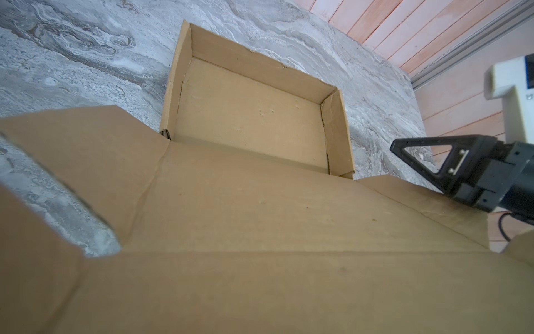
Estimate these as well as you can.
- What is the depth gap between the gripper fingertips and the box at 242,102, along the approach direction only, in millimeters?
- 266 millimeters
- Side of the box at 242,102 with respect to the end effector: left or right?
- Left
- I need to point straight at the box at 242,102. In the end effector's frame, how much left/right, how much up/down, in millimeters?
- Left: 28 millimeters; up: 45 millimeters
